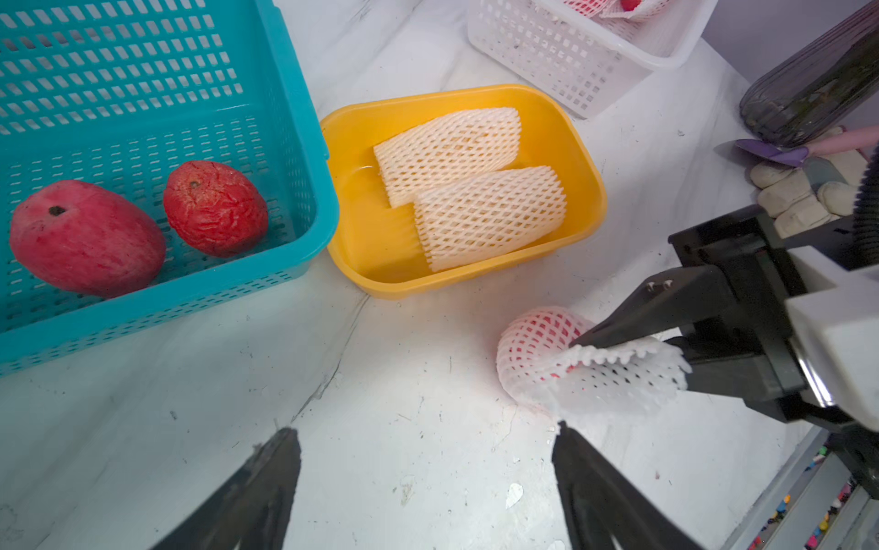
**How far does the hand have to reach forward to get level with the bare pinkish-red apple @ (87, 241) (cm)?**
Looks like 12.6 cm.

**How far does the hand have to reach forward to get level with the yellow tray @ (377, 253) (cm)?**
Looks like 20.5 cm.

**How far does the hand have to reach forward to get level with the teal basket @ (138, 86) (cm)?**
Looks like 26.0 cm.

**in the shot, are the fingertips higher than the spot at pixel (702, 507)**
Yes.

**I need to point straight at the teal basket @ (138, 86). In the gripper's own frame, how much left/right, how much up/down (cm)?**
Move 26.7 cm to the left and 10.2 cm up.

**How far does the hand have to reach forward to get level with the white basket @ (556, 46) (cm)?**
Looks like 34.4 cm.

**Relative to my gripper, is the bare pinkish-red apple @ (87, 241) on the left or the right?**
It's left for the bare pinkish-red apple @ (87, 241).

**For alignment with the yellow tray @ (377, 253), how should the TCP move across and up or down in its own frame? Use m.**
The in-plane displacement from the gripper axis to the yellow tray @ (377, 253) amounts to 0.052 m to the left and 0.030 m down.

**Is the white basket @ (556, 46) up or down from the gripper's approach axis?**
It's up in the gripper's frame.

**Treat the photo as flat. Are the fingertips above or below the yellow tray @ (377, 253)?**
In the photo, the fingertips are below the yellow tray @ (377, 253).

